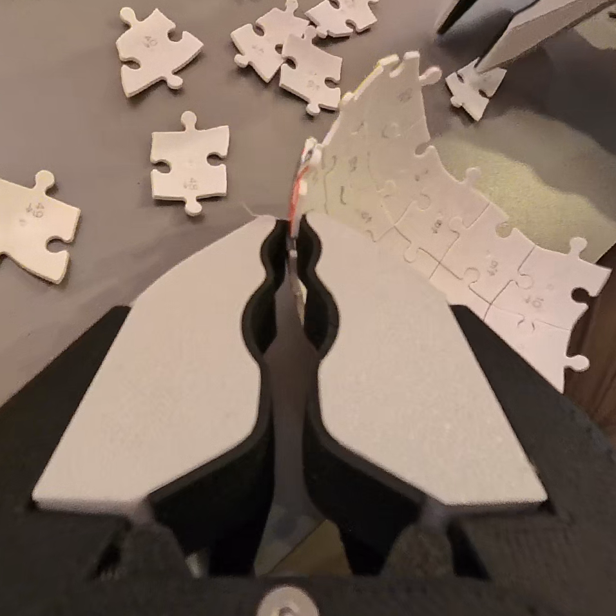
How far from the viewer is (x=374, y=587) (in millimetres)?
54

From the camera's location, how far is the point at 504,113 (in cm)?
24.9

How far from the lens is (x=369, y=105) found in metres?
0.149

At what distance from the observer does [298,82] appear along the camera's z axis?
0.671ft

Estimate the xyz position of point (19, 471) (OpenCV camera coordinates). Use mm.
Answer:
(-37, 20, 67)

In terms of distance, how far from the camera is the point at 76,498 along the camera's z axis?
0.214 feet

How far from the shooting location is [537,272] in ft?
0.642

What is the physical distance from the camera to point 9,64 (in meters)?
0.165

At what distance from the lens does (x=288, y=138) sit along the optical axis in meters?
0.199

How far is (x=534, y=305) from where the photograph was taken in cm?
19.4
